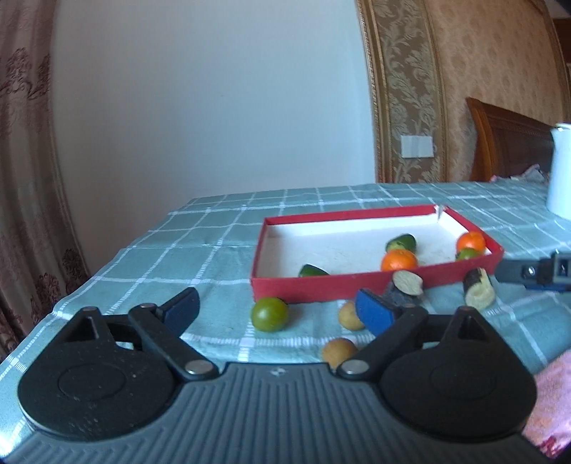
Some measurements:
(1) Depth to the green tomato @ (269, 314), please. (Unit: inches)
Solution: Depth: 8.8 inches.
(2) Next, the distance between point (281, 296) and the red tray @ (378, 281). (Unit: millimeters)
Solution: My estimate is 98 millimeters.
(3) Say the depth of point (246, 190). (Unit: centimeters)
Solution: Approximately 95.7 centimeters.
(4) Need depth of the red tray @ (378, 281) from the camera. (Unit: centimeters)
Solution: It's roughly 24.9 centimeters from the lens.
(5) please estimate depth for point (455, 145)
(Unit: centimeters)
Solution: Estimated at 104.1 centimeters.
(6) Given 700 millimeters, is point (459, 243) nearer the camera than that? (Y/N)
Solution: Y
